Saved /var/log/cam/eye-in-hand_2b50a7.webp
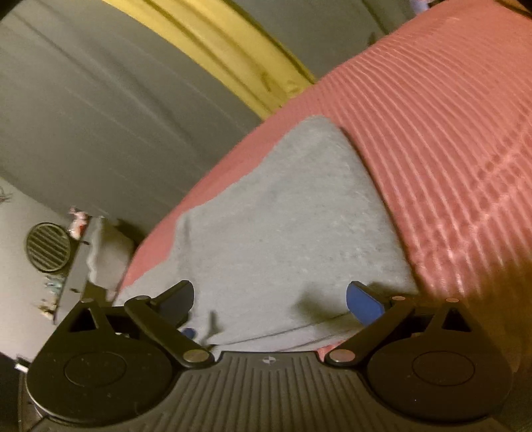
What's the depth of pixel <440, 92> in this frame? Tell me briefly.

That's 20.4 cm.

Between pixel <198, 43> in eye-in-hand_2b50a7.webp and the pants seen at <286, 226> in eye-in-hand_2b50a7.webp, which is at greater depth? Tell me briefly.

Pixel <198, 43> in eye-in-hand_2b50a7.webp, I'd say.

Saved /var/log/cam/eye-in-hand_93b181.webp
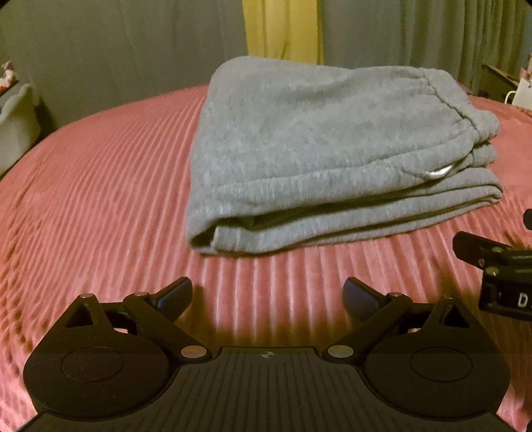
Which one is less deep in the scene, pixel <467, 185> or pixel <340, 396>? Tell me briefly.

That's pixel <340, 396>.

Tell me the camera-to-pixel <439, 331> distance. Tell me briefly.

I'd say 5.9 cm.

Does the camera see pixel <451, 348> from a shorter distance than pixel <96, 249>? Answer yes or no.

yes

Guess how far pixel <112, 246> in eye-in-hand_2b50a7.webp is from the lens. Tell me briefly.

Maybe 136.1 cm.

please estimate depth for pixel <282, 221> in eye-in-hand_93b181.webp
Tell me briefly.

That's 15.4 cm.

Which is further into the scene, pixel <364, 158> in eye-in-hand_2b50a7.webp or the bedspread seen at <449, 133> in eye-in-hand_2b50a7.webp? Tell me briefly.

Pixel <364, 158> in eye-in-hand_2b50a7.webp is farther.

